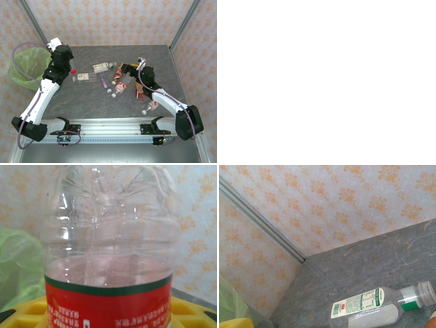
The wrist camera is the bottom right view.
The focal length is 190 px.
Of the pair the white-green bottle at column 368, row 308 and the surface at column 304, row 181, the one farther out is the surface at column 304, row 181.
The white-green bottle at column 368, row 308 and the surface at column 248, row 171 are 602 millimetres apart.
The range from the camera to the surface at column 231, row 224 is 779 millimetres.
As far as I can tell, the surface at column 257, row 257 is 818 millimetres from the camera.
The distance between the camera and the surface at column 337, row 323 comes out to 366 millimetres.
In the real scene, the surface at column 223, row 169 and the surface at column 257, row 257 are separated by 339 millimetres, point to point.
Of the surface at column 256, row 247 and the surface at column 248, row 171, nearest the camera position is the surface at column 248, row 171.
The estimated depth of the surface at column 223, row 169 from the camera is 731 millimetres.
